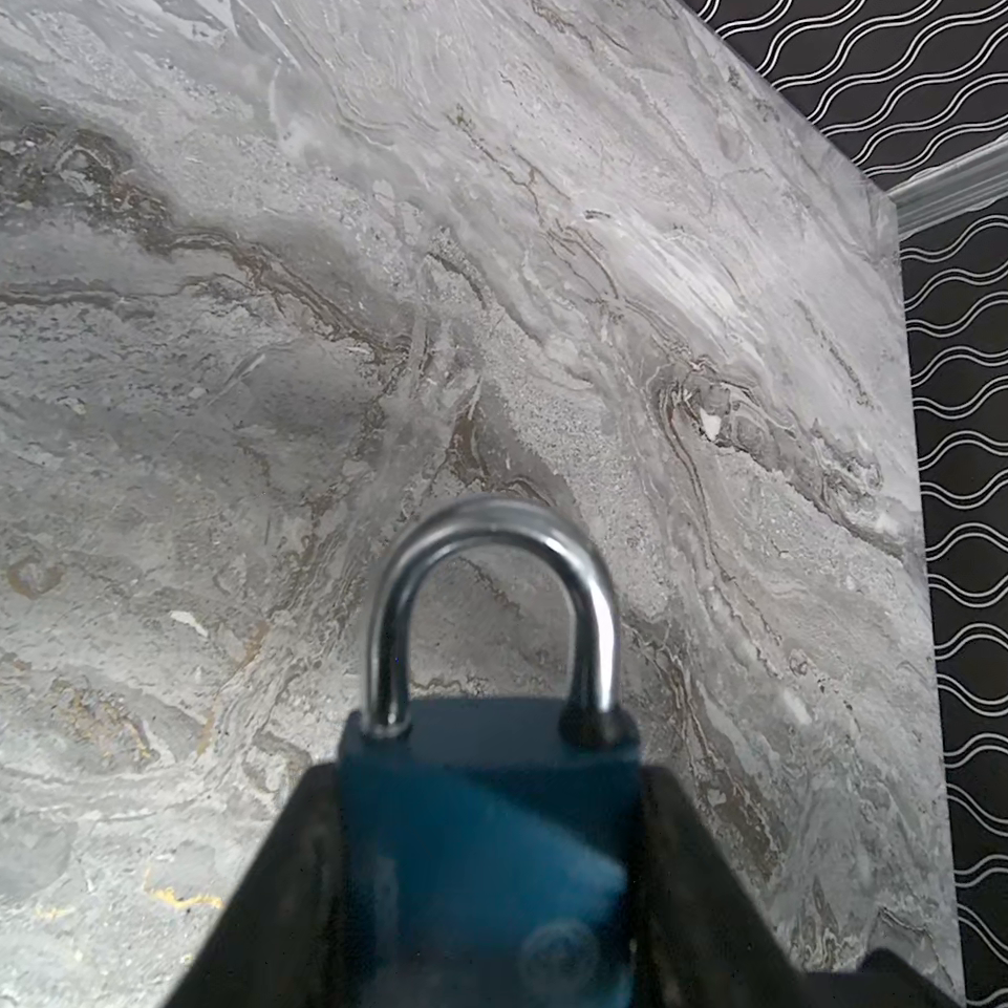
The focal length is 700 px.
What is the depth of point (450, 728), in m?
0.089
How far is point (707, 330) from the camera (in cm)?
47.6
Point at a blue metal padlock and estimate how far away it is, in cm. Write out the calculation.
Position in the image: (487, 791)
Endpoints: (337, 765), (638, 765)
Size in pixels = 638 - 337 = 301 px
Real size ~ 3.6 cm
Depth = focal length * real size / size in pixels = 700 * 3.6 / 301 = 8.4 cm
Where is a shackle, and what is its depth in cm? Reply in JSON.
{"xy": [480, 519], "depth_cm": 8.3}
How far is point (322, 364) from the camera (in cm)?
30.2
